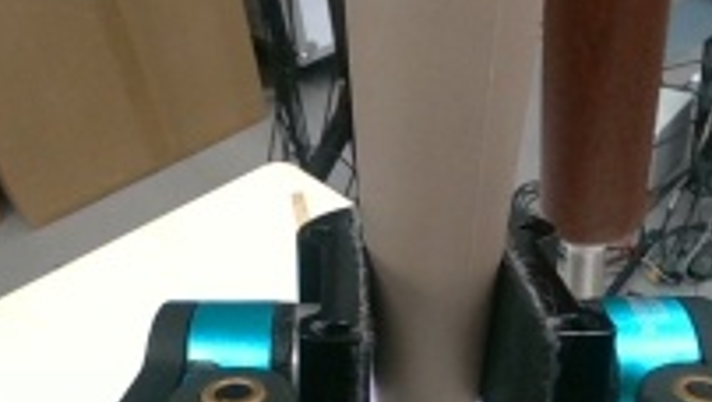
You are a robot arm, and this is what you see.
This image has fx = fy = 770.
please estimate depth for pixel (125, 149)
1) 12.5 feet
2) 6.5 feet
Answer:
2
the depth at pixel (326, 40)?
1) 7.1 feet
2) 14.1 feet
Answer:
1
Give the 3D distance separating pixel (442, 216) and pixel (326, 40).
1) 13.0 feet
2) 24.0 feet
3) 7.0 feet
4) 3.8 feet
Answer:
3
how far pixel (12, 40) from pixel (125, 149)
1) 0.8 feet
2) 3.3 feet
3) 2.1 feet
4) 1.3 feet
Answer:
4
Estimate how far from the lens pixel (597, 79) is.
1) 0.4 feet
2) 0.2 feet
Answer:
1
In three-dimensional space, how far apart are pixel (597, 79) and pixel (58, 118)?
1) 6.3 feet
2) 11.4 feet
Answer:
1
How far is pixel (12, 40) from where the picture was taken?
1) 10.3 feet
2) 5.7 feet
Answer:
2
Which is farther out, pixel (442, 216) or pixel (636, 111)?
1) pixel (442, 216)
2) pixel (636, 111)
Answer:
2
